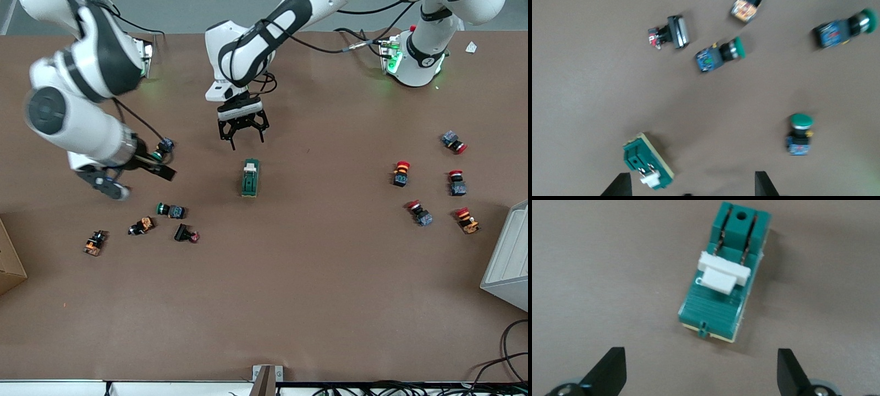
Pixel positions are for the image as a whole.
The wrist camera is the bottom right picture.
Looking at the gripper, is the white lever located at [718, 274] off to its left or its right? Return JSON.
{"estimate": "right"}

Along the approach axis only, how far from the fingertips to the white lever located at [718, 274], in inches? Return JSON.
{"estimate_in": 1.2}

